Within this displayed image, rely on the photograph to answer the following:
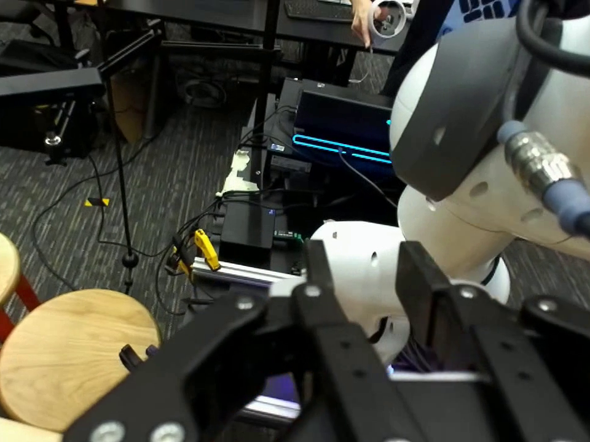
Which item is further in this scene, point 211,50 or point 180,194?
point 180,194

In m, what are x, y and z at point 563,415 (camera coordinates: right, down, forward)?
(0.045, 0.033, 0.077)

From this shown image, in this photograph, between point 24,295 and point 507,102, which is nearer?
point 507,102

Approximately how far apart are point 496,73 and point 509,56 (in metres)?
0.011

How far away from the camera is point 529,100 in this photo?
257 mm

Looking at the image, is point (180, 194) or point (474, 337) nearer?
point (474, 337)

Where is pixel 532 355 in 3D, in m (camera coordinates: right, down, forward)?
(0.049, 0.028, 0.094)

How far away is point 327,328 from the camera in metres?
0.101

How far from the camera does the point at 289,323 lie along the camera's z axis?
0.110m

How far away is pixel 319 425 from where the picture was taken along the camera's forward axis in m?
0.080

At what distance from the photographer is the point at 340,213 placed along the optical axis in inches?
45.73

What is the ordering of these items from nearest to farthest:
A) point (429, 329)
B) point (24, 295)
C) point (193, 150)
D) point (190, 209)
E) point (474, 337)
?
point (474, 337)
point (429, 329)
point (24, 295)
point (190, 209)
point (193, 150)

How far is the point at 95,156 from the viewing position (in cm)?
252.8

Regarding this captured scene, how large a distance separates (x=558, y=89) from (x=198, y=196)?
2305 millimetres

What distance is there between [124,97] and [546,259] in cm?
255.0

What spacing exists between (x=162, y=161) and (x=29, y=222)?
759 millimetres

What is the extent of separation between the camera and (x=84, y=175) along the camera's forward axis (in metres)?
2.421

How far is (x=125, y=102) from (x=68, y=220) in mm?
736

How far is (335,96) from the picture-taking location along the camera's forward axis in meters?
1.067

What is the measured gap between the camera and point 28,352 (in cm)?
98.3

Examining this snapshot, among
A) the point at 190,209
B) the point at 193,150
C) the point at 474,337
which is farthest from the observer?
the point at 193,150

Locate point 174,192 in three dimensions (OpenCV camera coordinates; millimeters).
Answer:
(-658, -155, 2439)

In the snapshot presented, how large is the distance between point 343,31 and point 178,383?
2.121m
